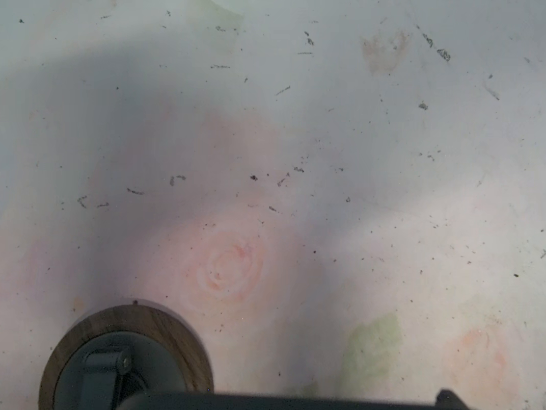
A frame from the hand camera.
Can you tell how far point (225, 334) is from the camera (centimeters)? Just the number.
19.7
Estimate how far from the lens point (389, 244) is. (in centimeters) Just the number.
19.4
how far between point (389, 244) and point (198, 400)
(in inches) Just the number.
6.0
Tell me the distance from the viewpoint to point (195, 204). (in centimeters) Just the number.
20.5
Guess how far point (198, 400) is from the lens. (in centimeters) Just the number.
6.7
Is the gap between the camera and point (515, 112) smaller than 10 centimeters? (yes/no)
No.
